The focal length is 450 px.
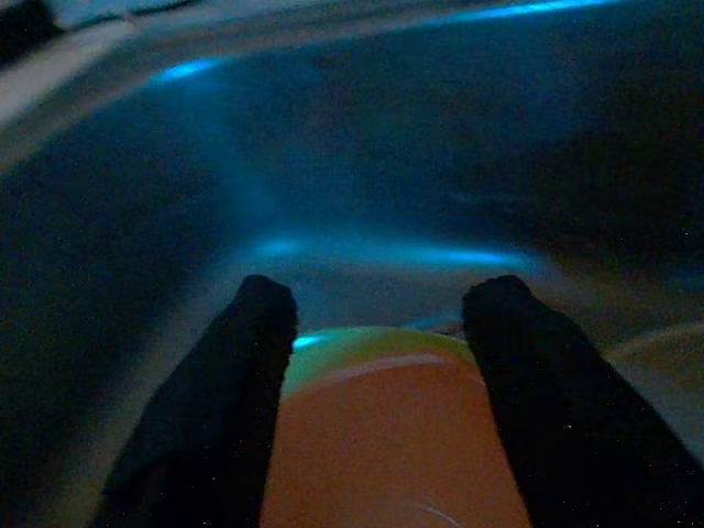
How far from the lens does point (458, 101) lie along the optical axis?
0.772 ft

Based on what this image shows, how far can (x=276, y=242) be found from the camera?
35.4 centimetres

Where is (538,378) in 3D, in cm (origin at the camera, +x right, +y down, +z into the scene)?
(3.0, 1.9, 7.0)

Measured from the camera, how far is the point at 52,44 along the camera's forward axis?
0.367m

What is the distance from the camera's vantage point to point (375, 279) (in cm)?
32.9

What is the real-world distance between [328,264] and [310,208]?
4.7 centimetres

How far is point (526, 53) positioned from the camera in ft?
0.681

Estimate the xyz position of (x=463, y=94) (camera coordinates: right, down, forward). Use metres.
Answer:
(0.058, -0.087, 0.231)

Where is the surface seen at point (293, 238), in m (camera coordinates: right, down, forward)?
(-0.049, -0.016, 0.349)

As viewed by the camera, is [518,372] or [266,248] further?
[266,248]

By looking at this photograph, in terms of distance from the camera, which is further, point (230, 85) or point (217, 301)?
point (217, 301)

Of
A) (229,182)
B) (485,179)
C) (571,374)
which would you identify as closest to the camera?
(571,374)

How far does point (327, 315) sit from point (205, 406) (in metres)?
0.261

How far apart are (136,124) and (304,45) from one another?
0.122 meters

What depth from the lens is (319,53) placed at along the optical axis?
250 mm

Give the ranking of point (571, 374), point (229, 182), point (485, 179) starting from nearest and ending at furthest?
point (571, 374) < point (485, 179) < point (229, 182)

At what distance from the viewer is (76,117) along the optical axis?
0.267 meters

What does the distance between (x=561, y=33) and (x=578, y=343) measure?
0.181 m

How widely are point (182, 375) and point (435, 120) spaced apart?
0.218m

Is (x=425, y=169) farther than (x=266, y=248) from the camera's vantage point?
No

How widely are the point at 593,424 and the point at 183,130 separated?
0.296 m

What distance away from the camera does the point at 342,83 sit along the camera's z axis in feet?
0.835

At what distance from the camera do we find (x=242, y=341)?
0.239ft
